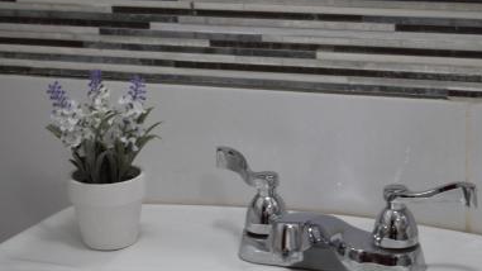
Distance of the white ceramic flower pot near (108, 212) from camera < 0.5 m?
1. Yes
2. No
-> 2
From where this photo was taken, how far away is the chrome faucet near (332, 231)?
1. 1.2 m
2. 2.4 m
-> 1
What's the distance to the artificial flower arrangement near (103, 129) from the camera position?
1. 1.2 m
2. 0.6 m
-> 1
what is distance of the faucet handle near (402, 218) to the camera
1. 5.6 m
2. 12.2 m
3. 2.6 m
4. 1.2 m
-> 4
Find the distance between point (146, 242) and the camera.
1. 0.3 m
2. 1.2 m
3. 0.6 m
4. 0.1 m
-> 2
The chrome faucet near (332, 231) and the artificial flower arrangement near (103, 129): distance? Round it.
-> 0.2 m
What's the z-distance of point (447, 212) from the camera?
1. 0.8 m
2. 0.6 m
3. 1.8 m
4. 1.2 m
-> 4
